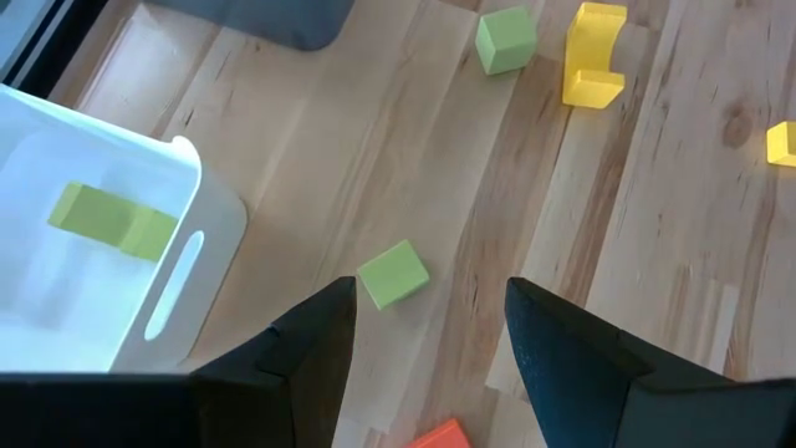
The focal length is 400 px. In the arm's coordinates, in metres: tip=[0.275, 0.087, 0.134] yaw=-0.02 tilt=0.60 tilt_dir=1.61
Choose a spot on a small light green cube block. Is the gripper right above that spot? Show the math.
Small light green cube block: at (393, 274)
Going straight down, the gripper lands at: (427, 317)
Gap right in the image ≈ -0.020 m
Gap up in the image ≈ 0.025 m
Image right, in the arm's axes = (cos(yaw), sin(yaw)) = (cos(-0.02), sin(-0.02)) = (1.000, -0.020)
Image up, in the arm's axes = (-sin(yaw), cos(yaw)) = (0.020, 1.000)
Move = gap right × image right + gap up × image up = -0.020 × (1.000, -0.020) + 0.025 × (0.020, 1.000) = (-0.019, 0.025) m
Goal = tip + move = (0.275, 0.087) + (-0.019, 0.025) = (0.256, 0.112) m
Distance to move = √((-0.019)² + 0.025²) = 0.031 m
Lined up (within 0.02 m)? 0.031 ≥ 0.02, so no
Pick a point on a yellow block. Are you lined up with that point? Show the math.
Yellow block: at (592, 85)
Going straight down, the gripper lands at: (427, 317)
Gap right in the image ≈ 0.109 m
Gap up in the image ≈ 0.146 m
Image right, in the arm's axes = (cos(yaw), sin(yaw)) = (cos(-0.02), sin(-0.02)) = (1.000, -0.020)
Image up, in the arm's axes = (-sin(yaw), cos(yaw)) = (0.020, 1.000)
Move = gap right × image right + gap up × image up = 0.109 × (1.000, -0.020) + 0.146 × (0.020, 1.000) = (0.112, 0.144) m
Goal = tip + move = (0.275, 0.087) + (0.112, 0.144) = (0.387, 0.231) m
Distance to move = √(0.112² + 0.144²) = 0.182 m
Lined up (within 0.02 m)? 0.182 ≥ 0.02, so no
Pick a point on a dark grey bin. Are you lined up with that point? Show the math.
Dark grey bin: at (300, 24)
Going straight down, the gripper lands at: (427, 317)
Gap right in the image ≈ -0.084 m
Gap up in the image ≈ 0.192 m
Image right, in the arm's axes = (cos(yaw), sin(yaw)) = (cos(-0.02), sin(-0.02)) = (1.000, -0.020)
Image up, in the arm's axes = (-sin(yaw), cos(yaw)) = (0.020, 1.000)
Move = gap right × image right + gap up × image up = -0.084 × (1.000, -0.020) + 0.192 × (0.020, 1.000) = (-0.080, 0.194) m
Goal = tip + move = (0.275, 0.087) + (-0.080, 0.194) = (0.195, 0.281) m
Distance to move = √((-0.080)² + 0.194²) = 0.210 m
Lined up (within 0.02 m)? 0.210 ≥ 0.02, so no
